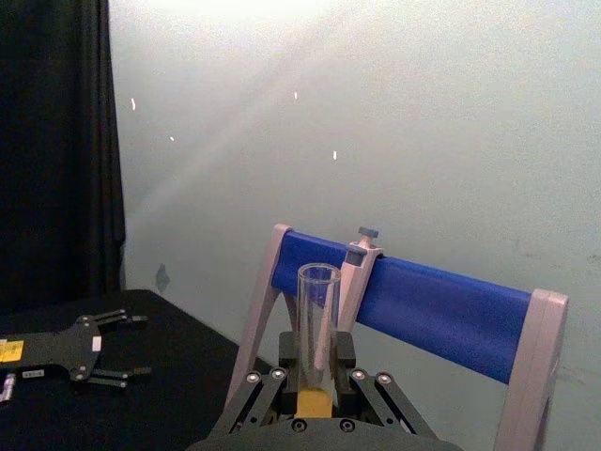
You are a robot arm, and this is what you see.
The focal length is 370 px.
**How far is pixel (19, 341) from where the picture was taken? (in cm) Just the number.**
38

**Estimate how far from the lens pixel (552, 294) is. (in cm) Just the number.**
26

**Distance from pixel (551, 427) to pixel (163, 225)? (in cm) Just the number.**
76

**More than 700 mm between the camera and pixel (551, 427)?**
No

